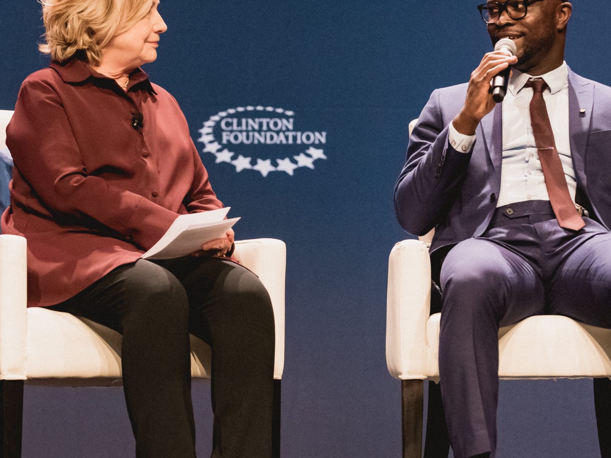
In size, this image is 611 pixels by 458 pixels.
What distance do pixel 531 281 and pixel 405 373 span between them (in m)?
0.34

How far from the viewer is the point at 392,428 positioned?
7389mm

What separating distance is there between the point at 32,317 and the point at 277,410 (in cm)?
55

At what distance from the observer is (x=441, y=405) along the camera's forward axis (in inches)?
212

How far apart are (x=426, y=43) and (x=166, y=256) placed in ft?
10.7

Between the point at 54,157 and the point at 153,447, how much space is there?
2.49 ft

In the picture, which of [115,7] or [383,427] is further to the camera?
[383,427]

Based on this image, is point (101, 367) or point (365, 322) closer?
point (101, 367)

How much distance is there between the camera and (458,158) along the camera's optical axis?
195 inches

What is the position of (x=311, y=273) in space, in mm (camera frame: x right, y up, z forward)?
(21, -146, 7468)

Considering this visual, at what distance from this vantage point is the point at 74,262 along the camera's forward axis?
4.45m

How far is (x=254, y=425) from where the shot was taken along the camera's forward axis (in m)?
4.19

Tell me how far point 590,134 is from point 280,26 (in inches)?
95.4

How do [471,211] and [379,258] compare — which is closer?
[471,211]

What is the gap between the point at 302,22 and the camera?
758 cm

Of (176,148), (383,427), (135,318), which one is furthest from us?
(383,427)

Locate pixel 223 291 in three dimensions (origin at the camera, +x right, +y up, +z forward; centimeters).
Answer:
(-16, -12, 435)

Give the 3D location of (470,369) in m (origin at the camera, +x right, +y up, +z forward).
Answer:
(0.31, -0.27, 4.35)

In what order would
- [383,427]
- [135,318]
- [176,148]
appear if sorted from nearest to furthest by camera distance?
[135,318]
[176,148]
[383,427]

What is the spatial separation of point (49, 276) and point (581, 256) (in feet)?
3.67

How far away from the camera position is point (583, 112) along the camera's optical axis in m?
5.36

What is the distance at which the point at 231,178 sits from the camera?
24.7ft

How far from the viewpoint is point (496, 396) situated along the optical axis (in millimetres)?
4394
